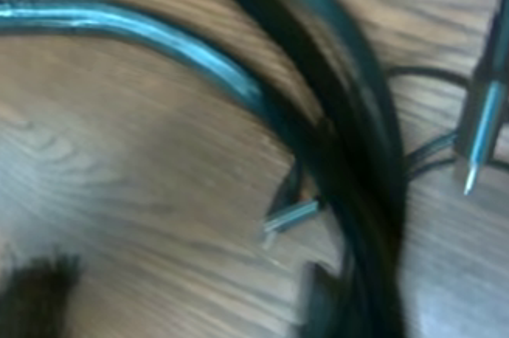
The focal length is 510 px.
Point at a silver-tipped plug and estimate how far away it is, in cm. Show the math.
Pixel: (486, 103)
Edges: (460, 180), (494, 80)
Size in pixels = sqrt((494 - 460)^2 + (180 - 80)^2) = 106 px
Physical size ≈ 4.9 cm
Distance = focal length * physical size / size in pixels = 510 * 4.9 / 106 = 23.6 cm
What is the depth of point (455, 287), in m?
0.24
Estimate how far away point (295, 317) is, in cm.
29.0
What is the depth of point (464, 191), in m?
0.23
